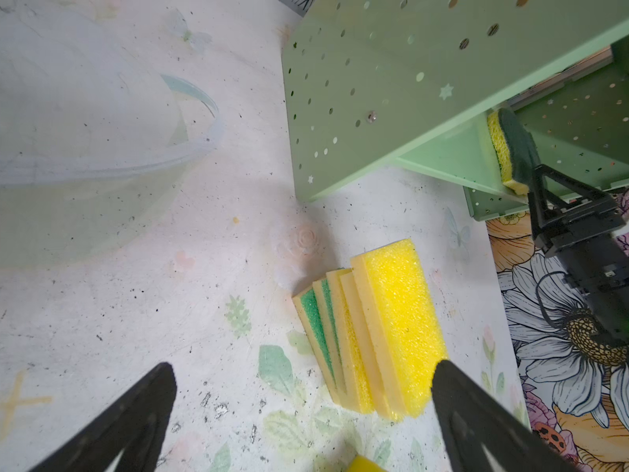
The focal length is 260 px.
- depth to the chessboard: chessboard not found
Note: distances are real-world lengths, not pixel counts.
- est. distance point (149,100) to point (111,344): 18.9cm
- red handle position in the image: can't see any red handle
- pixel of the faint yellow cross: (11,402)
